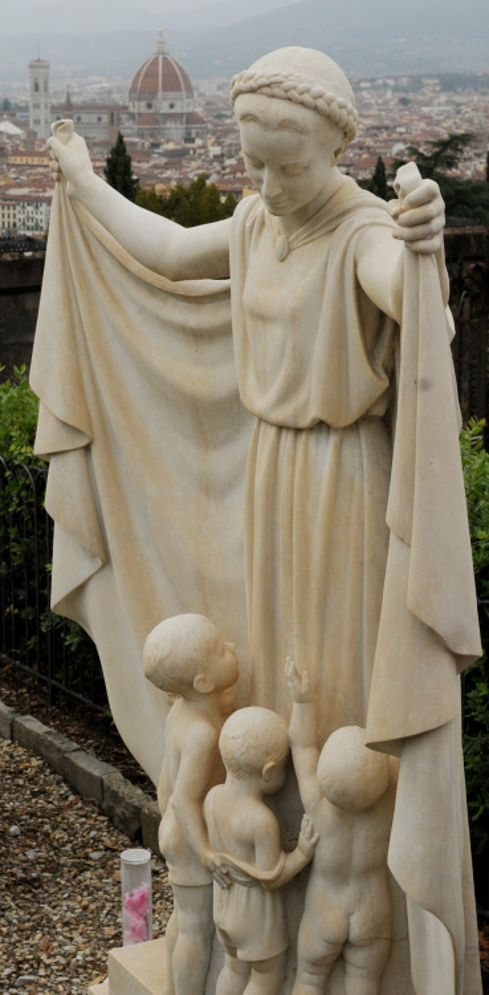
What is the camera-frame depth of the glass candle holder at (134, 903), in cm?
457.8
